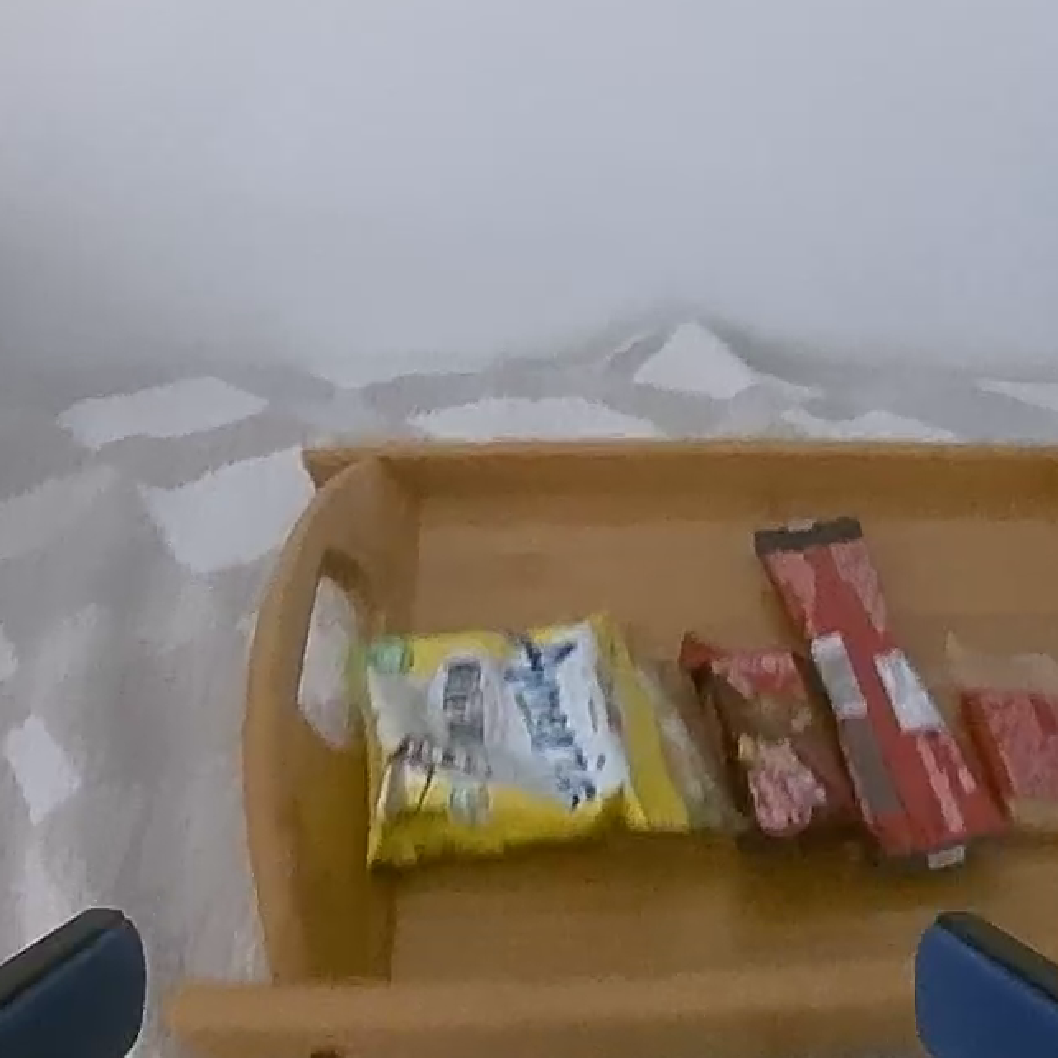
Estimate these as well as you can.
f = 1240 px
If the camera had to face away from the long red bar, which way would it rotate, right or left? Left.
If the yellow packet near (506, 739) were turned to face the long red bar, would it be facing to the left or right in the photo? Right.
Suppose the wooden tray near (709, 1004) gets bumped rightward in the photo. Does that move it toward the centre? No.
